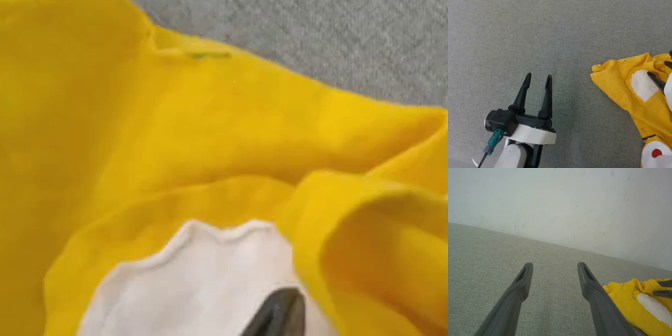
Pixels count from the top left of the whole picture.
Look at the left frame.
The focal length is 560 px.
How far away does the spot at x=358, y=39 sit from the point where this was shot? Tell me briefly. Maybe 0.141 metres.
How far away does the spot at x=389, y=151 sit from the point where this was shot? Tell me briefly. Maybe 0.118 metres.
How far away does the spot at x=102, y=94 sit from the point where this was shot? Tell me briefly. Maybe 0.135 metres.
